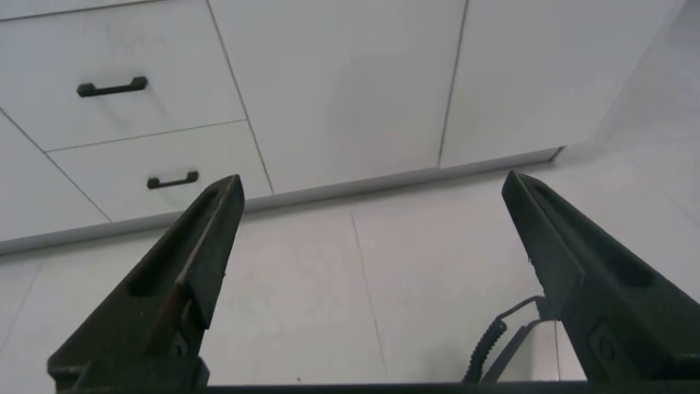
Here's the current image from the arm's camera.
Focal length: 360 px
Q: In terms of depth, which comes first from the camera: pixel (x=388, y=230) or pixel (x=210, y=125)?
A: Pixel (x=210, y=125).
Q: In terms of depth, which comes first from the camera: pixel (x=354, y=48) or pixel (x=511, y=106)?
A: Pixel (x=354, y=48).
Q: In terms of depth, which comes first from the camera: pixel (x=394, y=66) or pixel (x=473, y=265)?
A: Pixel (x=394, y=66).
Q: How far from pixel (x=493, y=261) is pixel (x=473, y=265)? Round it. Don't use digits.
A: Five centimetres.
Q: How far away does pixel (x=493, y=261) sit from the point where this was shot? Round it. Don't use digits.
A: Eighty-one centimetres.
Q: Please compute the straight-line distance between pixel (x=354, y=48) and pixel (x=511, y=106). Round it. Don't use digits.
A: Thirty-seven centimetres.
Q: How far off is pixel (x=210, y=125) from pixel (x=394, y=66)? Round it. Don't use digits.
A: Thirty-four centimetres.
